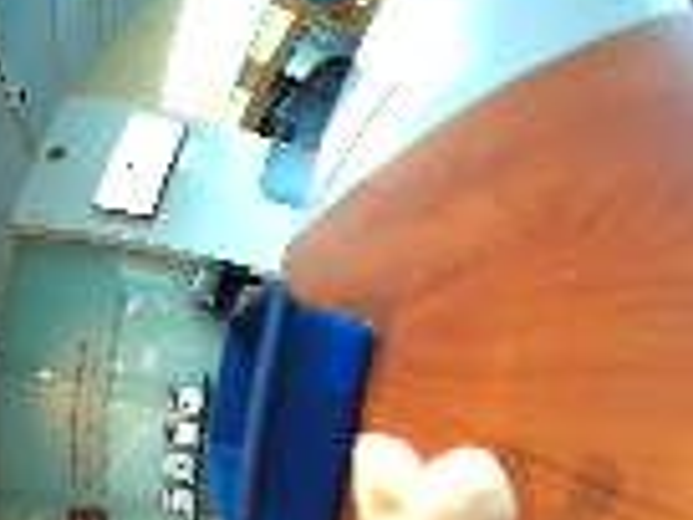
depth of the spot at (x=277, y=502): 285 millimetres
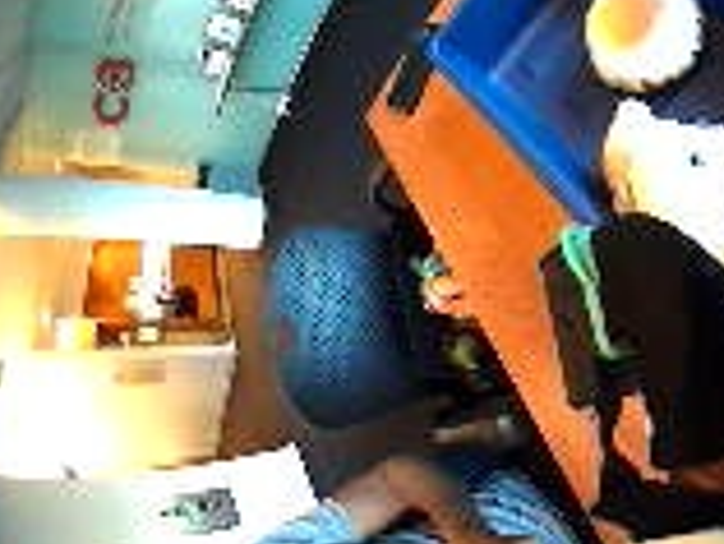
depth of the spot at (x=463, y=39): 345 millimetres
